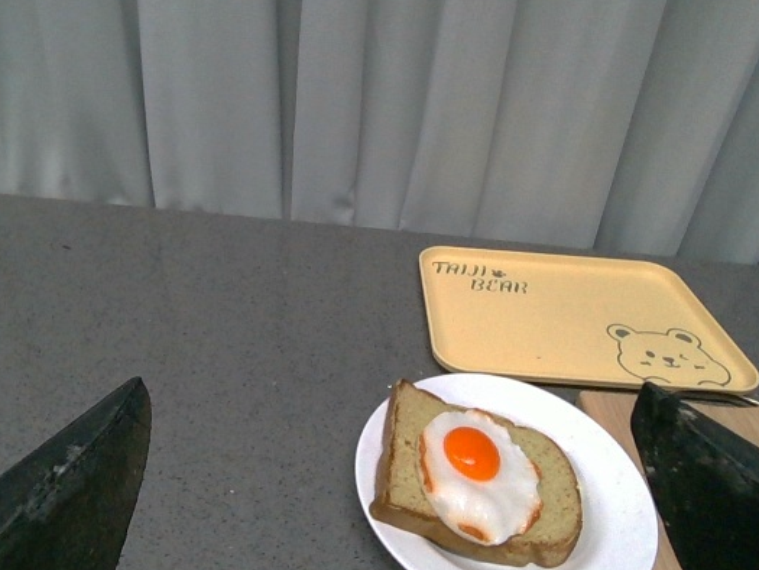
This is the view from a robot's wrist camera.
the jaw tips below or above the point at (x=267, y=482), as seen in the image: above
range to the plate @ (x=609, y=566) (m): 0.35
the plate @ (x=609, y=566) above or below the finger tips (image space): below
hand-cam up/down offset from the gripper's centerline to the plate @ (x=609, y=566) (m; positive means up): -0.26
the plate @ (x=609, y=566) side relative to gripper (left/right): right
